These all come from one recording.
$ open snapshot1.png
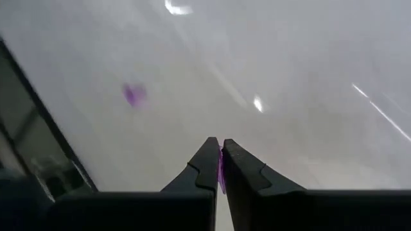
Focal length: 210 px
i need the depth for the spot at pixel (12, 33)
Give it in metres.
Approx. 0.305 m.

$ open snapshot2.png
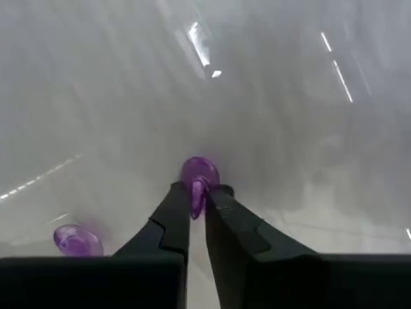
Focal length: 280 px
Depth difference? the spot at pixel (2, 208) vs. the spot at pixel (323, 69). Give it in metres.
Approx. 0.037 m.

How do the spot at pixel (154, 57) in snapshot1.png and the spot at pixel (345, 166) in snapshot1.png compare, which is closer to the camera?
The spot at pixel (345, 166) in snapshot1.png.

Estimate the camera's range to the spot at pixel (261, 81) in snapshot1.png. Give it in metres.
Approx. 0.176 m.

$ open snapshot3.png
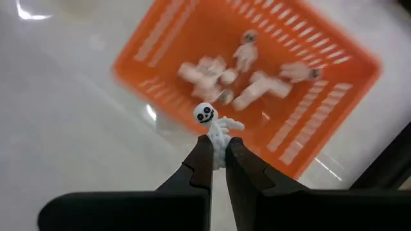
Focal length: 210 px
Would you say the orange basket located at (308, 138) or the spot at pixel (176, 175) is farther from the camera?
The orange basket located at (308, 138).

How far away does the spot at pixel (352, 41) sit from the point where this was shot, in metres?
Approx. 0.138 m.

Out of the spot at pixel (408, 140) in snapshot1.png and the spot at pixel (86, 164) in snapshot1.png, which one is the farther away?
The spot at pixel (86, 164) in snapshot1.png.

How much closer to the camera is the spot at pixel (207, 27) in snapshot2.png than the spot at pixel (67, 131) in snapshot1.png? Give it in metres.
0.177 m.

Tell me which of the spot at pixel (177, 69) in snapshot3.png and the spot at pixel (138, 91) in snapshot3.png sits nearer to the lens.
The spot at pixel (138, 91) in snapshot3.png.

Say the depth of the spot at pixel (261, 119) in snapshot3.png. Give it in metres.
Approx. 0.199 m.

